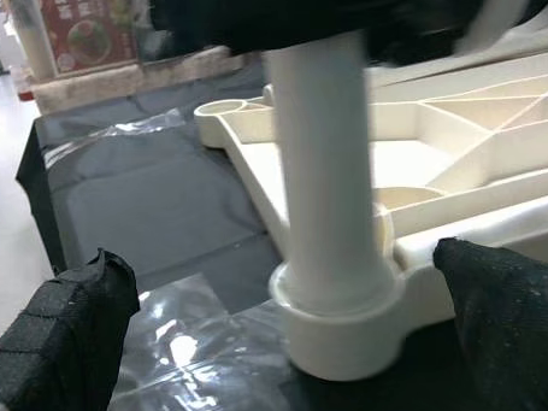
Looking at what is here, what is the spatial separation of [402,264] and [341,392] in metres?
0.058

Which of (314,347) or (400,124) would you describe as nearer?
(314,347)

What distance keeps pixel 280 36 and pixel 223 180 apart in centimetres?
28.1

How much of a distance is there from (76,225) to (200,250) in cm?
12.2

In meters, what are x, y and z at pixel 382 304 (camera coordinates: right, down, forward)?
(0.041, 0.038, 0.189)

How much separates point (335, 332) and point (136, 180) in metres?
0.299

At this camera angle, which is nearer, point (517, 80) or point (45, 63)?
point (517, 80)

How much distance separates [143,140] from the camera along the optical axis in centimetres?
53.7

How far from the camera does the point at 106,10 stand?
102.3 cm

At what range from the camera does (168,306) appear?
0.878ft

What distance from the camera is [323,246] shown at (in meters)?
0.182

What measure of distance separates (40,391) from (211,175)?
0.368m

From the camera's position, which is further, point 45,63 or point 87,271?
point 45,63

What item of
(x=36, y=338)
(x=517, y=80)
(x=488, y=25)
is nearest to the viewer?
(x=36, y=338)

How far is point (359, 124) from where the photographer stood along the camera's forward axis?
0.541 feet

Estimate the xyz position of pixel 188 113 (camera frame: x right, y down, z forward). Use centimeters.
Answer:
(-10.6, -11.2, 60.7)

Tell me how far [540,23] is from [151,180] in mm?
328

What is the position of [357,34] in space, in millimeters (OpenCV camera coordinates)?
(25, -51, 150)

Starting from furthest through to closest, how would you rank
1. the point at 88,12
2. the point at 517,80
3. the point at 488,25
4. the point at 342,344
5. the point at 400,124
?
the point at 88,12 > the point at 517,80 > the point at 400,124 > the point at 342,344 > the point at 488,25

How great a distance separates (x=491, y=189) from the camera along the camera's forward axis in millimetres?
238

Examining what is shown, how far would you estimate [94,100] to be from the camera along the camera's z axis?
1036 mm

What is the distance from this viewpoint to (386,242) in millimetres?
220

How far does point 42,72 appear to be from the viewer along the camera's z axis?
102.9 centimetres
